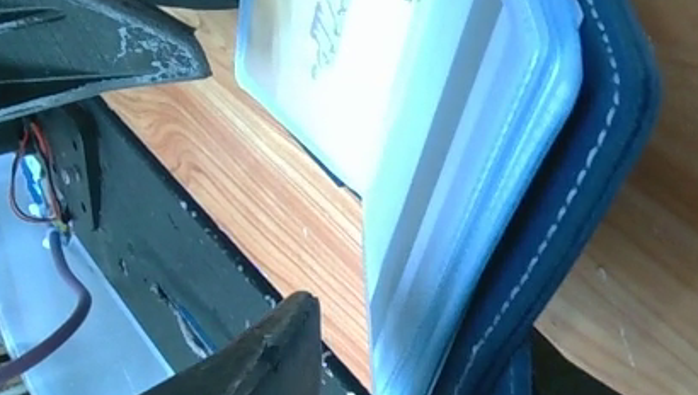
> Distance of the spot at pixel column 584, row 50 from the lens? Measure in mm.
Approximately 95 millimetres.
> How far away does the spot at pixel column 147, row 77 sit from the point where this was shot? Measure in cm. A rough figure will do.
Roughly 20 centimetres.
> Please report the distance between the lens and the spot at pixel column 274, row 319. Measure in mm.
Somewhere near 130 millimetres.
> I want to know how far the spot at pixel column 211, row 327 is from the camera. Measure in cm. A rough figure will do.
34 centimetres.
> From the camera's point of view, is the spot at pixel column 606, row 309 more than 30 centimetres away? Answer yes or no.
no
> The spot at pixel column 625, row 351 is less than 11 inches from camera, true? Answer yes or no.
yes
